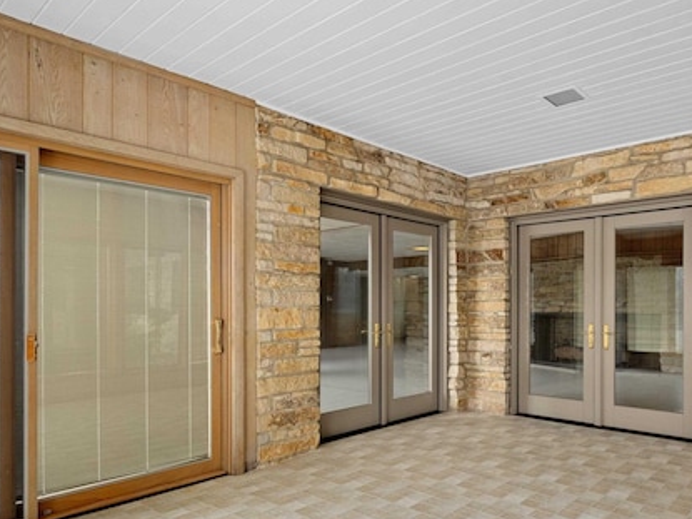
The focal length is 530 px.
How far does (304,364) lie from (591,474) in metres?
2.30

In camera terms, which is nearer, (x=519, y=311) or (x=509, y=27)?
(x=509, y=27)

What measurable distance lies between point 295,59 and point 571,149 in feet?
9.37

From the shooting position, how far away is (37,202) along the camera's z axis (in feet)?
10.5

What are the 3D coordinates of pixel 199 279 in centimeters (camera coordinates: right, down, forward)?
(-100, 14, 387)

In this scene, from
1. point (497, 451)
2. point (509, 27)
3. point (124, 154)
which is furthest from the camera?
point (497, 451)

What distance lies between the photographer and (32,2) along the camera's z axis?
2943 mm

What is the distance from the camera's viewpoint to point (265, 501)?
10.8ft

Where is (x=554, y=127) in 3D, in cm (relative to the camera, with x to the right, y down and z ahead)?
(175, -110, 432)

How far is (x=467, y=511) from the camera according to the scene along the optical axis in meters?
3.00

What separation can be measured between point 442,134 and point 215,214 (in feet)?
6.78

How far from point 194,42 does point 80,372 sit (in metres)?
2.05

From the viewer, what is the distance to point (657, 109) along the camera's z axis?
150 inches

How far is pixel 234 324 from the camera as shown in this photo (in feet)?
12.8

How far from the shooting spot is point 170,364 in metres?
3.71

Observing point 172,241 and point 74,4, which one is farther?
point 172,241

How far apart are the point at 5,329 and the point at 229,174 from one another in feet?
5.30

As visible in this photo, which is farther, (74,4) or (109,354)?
(109,354)

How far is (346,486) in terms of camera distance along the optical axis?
3502 millimetres

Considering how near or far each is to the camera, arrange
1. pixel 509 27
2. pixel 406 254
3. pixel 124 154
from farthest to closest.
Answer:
1. pixel 406 254
2. pixel 124 154
3. pixel 509 27

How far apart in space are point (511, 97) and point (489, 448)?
2.78 metres

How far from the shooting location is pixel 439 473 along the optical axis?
3.69 metres

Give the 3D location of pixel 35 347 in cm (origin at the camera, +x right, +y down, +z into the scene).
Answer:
(-167, 49, 314)
